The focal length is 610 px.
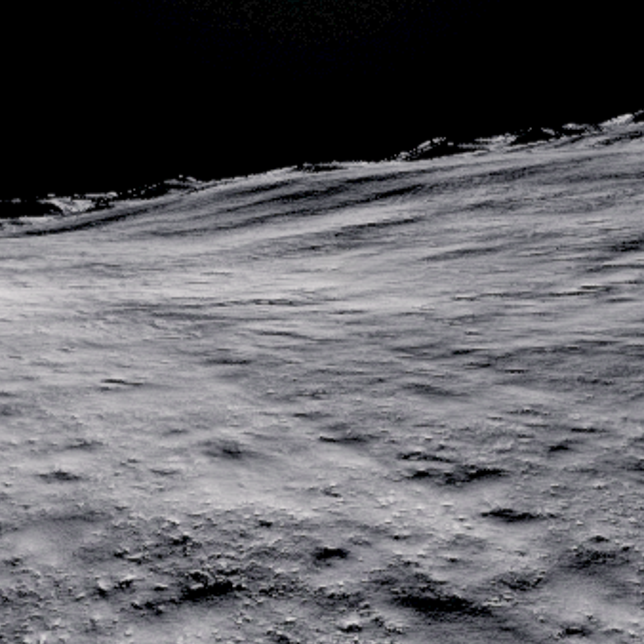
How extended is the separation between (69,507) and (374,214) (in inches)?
1879

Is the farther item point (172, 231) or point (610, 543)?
point (172, 231)

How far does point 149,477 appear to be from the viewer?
322 inches

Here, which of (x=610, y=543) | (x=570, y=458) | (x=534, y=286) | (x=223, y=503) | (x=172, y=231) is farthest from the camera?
(x=172, y=231)

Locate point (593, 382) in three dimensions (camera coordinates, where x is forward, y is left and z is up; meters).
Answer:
(11.26, -5.14, -1.17)

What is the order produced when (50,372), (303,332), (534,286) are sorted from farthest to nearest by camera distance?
(534,286), (303,332), (50,372)

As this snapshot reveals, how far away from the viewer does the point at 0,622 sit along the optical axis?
552 centimetres

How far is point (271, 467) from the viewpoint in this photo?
27.8ft

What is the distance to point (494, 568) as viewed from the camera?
20.3 feet

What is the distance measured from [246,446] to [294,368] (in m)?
4.06

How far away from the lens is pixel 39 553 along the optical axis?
6513mm

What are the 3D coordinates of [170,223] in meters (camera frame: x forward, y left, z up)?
(70.70, 16.79, 10.53)

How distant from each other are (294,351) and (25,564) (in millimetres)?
8704

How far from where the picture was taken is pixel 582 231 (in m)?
30.0

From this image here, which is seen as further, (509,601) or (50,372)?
(50,372)

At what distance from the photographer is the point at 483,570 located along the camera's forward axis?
6.17 metres

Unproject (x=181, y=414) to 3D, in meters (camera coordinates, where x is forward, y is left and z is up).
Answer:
(10.51, 2.40, -1.64)

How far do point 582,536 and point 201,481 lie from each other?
15.9 ft

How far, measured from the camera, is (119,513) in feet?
23.8

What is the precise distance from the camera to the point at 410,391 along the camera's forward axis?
11383 mm

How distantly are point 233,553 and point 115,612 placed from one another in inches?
53.1

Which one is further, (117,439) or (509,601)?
(117,439)

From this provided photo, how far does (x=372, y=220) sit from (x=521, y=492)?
43027mm
